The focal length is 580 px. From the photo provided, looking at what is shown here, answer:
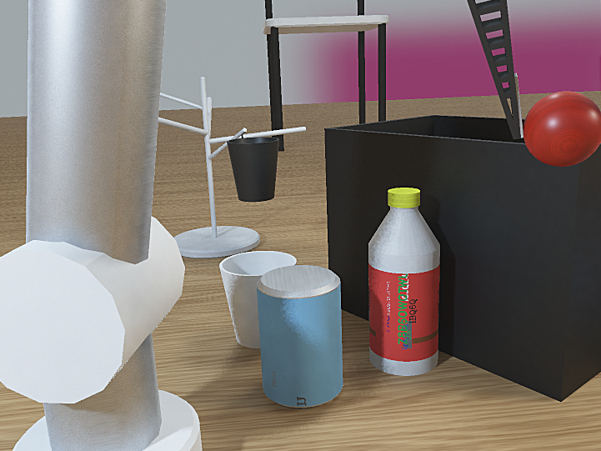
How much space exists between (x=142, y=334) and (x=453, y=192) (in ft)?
1.040

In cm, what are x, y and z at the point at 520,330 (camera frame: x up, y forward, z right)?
(-9.4, 52.0, 19.8)

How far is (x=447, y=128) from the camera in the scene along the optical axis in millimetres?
771

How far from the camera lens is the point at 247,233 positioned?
3.324ft

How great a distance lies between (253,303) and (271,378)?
10.8 cm

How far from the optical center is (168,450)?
406mm

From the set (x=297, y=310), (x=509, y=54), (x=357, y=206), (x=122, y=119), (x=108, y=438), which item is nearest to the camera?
(x=509, y=54)

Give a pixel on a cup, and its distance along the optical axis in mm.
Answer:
[254, 167], 822 mm

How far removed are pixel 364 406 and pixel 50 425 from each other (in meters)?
0.254

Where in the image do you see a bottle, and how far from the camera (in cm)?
(403, 289), 53.3 cm

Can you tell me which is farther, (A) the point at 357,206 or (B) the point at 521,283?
(A) the point at 357,206

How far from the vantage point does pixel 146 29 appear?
332 millimetres

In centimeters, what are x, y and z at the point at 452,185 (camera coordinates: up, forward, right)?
(3.8, 54.7, 14.4)

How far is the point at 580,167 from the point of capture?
450mm

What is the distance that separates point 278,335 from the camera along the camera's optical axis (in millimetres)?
492

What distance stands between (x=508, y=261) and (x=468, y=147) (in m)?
0.109

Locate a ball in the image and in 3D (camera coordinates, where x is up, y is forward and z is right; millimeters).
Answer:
(563, 128), at (52, 312, 142)

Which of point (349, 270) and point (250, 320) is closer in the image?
point (250, 320)

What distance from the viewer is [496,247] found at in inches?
20.57

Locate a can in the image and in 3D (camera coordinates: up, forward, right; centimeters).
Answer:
[300, 335], at (-9.2, 48.7, 0.0)

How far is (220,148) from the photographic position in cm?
92.2
